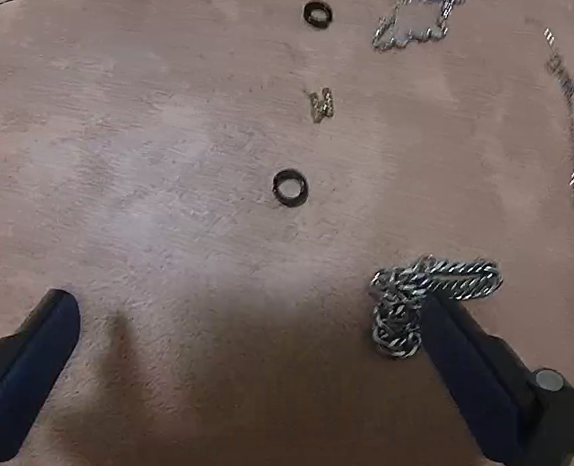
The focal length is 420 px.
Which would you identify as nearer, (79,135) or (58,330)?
(58,330)

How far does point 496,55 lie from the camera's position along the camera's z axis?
182 millimetres

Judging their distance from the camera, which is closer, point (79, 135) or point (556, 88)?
point (79, 135)

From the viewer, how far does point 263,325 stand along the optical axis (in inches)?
5.87

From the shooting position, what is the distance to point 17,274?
0.449 feet

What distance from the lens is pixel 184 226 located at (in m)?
0.15

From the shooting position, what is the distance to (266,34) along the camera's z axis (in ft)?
0.54

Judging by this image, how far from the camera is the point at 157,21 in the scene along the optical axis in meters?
0.16

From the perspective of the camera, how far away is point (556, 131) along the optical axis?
18.2 centimetres

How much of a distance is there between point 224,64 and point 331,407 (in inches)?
5.69

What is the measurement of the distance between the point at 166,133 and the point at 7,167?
0.07 m

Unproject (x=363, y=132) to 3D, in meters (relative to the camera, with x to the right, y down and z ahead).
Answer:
(0.032, -0.040, 0.164)

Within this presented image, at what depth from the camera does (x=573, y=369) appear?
0.546 feet

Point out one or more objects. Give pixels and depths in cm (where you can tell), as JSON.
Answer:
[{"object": "pink cloth", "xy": [110, 152], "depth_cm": 14.9}, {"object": "heavy silver chain", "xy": [440, 280]}]

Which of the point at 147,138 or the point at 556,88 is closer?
the point at 147,138

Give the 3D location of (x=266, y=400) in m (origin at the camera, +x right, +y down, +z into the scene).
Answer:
(-0.006, 0.063, 0.146)

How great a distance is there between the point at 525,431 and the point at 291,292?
0.10 m

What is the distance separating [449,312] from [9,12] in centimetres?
22.5
